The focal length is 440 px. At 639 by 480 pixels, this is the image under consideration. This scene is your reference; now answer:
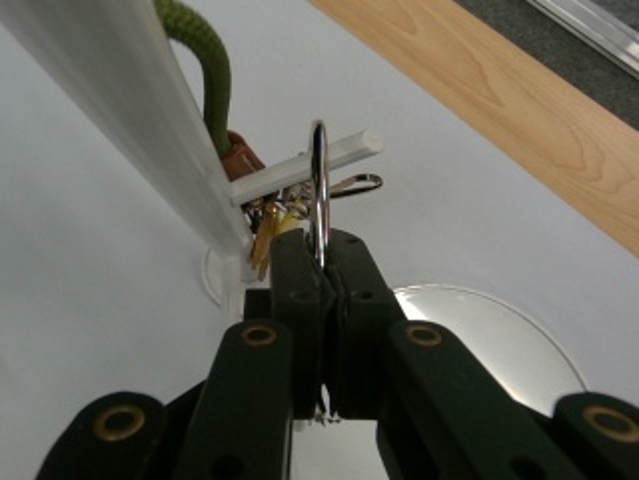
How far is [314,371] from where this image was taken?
8.0 cm

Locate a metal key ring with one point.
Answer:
(318, 181)

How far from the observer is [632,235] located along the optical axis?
30.5 cm

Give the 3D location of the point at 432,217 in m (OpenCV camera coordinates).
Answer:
(0.071, -0.015, 0.284)

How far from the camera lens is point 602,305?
0.899ft

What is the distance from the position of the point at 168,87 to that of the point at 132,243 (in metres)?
0.224

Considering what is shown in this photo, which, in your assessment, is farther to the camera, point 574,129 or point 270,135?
point 574,129

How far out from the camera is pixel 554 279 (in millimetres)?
277

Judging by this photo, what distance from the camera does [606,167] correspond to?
1.039ft

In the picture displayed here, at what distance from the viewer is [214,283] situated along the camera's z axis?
0.261 meters

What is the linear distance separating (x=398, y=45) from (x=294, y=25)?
0.081m

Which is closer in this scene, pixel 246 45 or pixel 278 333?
pixel 278 333

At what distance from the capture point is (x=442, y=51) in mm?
335

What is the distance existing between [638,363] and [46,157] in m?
0.397

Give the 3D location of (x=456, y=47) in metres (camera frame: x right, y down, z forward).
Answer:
(0.102, -0.145, 0.336)

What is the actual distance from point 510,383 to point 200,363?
0.178 meters

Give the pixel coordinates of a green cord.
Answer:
(216, 77)

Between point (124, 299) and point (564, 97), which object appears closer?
point (124, 299)

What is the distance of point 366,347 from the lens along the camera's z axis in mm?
81
